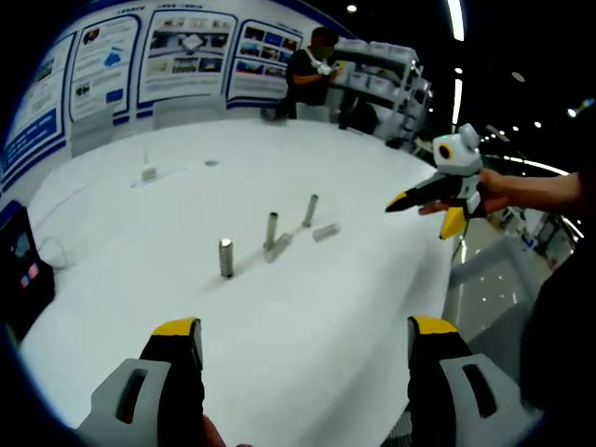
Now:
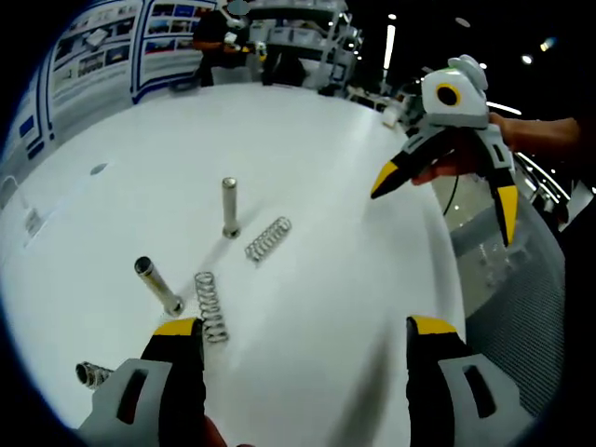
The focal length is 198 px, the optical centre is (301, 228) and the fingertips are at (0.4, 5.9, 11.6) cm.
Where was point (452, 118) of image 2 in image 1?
[447, 168]
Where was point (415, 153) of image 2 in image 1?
[422, 189]
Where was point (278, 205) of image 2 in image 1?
[336, 217]
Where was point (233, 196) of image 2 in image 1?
[315, 204]
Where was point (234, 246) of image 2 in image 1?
[304, 232]
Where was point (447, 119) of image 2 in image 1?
[445, 169]
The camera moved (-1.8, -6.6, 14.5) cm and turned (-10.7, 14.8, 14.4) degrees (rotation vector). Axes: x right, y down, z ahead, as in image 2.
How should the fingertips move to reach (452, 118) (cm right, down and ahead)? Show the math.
Match in image 1: (447, 168)
Lens distortion: too large to triangulate
Depth by eye: about 14.1 cm
Right of the camera: about 16.2 cm
Down from the camera: about -11.8 cm
From the fingertips = (right, down, depth) - fingertips = (16.2, -11.8, 14.1) - (0.4, 5.9, 11.6) = (15.8, -17.7, 2.5) cm
Between the fingers? no
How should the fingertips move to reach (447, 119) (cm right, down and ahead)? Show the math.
Match in image 1: (445, 169)
Lens distortion: too large to triangulate
Depth by eye: about 14.7 cm
Right of the camera: about 16.0 cm
Down from the camera: about -11.9 cm
From the fingertips = (right, down, depth) - fingertips = (16.0, -11.9, 14.7) - (0.4, 5.9, 11.6) = (15.6, -17.8, 3.1) cm
Between the fingers? no
